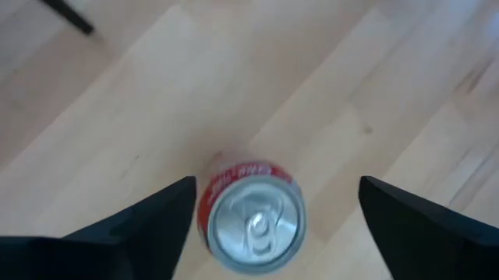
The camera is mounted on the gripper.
Question: How far is the red cola can displaced vertically from the end effector's aim, in the end effector frame, in cm?
Answer: Relative to where the jaws point in the wrist view, the red cola can is 3.2 cm down.

Question: Give me the range from the camera to the red cola can. I need it in cm.
Answer: Measured from the camera, the red cola can is 14.2 cm away.

Question: How big is the sideways gap from the hand to the red cola can, and which way, in cm?
Answer: The side offset from the fingertips to the red cola can works out to 1.0 cm left.

